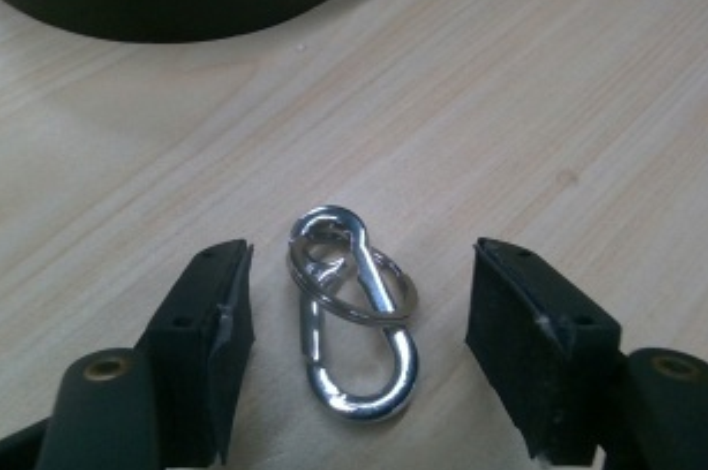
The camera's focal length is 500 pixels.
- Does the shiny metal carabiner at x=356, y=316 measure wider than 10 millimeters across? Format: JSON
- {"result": true}
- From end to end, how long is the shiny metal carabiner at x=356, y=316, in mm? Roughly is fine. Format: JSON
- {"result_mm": 48}
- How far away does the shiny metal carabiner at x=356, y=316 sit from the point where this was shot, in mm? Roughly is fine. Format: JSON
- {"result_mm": 108}
